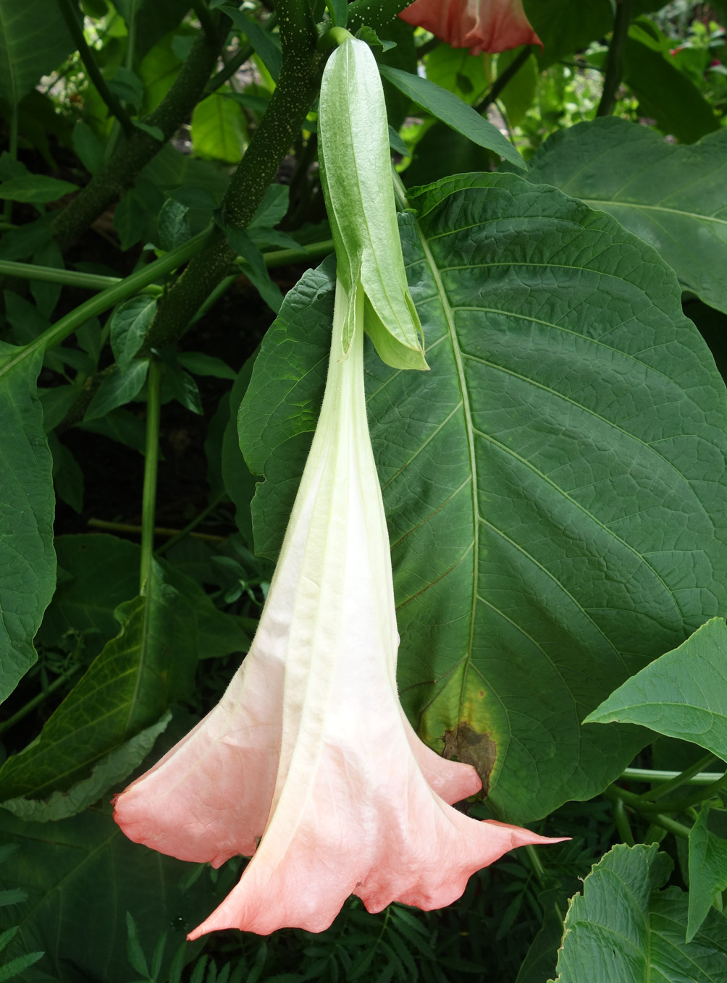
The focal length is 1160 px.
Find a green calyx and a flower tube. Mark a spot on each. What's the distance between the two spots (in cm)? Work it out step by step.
Green calyx: at (365, 205), depth ≈ 35.6 cm
Flower tube: at (321, 703), depth ≈ 34.1 cm
Difference across the image ≈ 15.1 cm
Depth difference = 35.6 − 34.1 = 1.5 cm
Distance = √(difference across the image² + depth difference²) = √(15.1² + 1.5²) = 15.2 cm
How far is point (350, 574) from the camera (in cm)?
34.9
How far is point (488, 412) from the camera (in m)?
0.413
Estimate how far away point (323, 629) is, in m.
0.344
